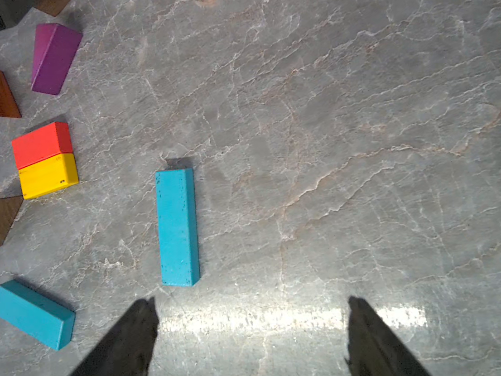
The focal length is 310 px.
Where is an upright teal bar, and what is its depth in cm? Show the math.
Location: (177, 228)
Opposite edges: (158, 229), (197, 226)
Size in pixels = √((197 - 158)² + (229 - 226)²) = 39 px
Physical size ≈ 3.4 cm
Distance = focal length × physical size / size in pixels = 310 × 3.4 / 39 = 27.0 cm
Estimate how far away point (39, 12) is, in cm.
31.9
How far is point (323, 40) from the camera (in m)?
0.237
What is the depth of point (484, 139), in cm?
20.7
